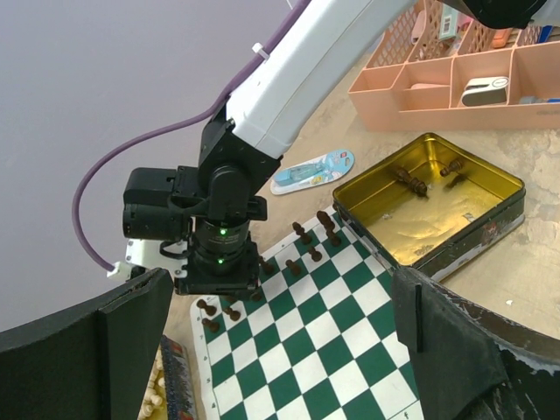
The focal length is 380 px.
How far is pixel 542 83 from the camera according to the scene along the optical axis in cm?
49.2

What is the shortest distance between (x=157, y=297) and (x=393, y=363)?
339 millimetres

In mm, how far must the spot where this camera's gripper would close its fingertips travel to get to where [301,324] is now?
365

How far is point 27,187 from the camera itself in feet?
2.04

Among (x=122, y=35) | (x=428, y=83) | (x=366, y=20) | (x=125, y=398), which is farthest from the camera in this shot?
(x=122, y=35)

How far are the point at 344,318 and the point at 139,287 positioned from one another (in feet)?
1.25

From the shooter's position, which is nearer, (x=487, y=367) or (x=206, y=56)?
(x=487, y=367)

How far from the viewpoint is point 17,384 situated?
0.07 metres

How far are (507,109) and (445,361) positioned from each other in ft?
1.67

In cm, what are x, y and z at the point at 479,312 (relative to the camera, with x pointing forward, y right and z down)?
(9.4, 5.2, 2.7)

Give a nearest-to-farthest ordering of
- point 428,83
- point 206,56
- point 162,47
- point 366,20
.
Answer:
point 366,20 → point 428,83 → point 162,47 → point 206,56

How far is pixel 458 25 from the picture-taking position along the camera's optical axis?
64.7cm

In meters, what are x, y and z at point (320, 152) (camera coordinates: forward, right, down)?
(0.713, 0.078, -0.109)

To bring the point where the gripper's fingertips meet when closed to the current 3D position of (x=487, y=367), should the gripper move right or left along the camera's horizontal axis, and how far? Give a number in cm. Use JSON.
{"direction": "right", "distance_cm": 4.1}

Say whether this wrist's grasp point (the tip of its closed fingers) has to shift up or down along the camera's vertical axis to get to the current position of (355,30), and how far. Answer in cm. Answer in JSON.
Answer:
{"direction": "up", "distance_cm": 15.6}

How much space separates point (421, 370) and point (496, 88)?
513 millimetres

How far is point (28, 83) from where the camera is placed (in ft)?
1.98

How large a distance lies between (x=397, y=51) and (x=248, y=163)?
1.764 ft

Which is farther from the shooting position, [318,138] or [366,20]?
[318,138]

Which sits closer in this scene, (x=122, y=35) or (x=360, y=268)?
(x=360, y=268)

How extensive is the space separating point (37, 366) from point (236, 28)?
2.946ft

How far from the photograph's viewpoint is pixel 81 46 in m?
0.65

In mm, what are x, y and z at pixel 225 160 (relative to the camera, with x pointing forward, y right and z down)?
(324, -46, -42)

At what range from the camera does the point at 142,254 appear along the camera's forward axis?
0.42m

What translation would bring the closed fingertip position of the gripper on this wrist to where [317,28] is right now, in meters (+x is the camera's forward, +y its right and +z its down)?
(0.117, 0.024, -0.155)

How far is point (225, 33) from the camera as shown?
0.84 metres

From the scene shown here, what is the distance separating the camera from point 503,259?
0.41 m
